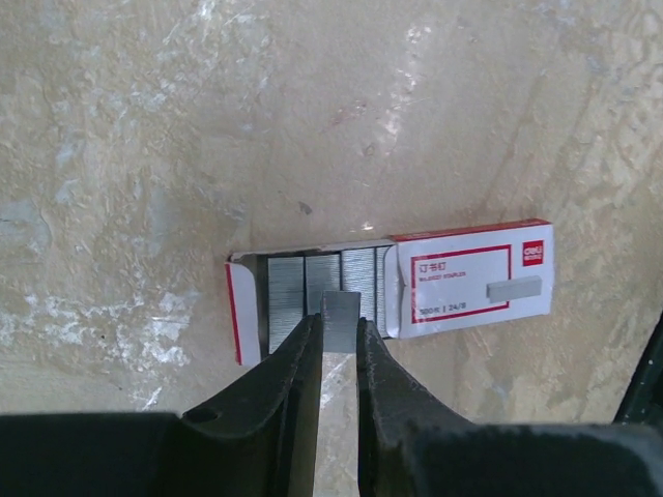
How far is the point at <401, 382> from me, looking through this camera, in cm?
8.9 centimeters.
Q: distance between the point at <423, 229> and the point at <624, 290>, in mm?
115 millimeters.
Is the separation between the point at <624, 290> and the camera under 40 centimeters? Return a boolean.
True
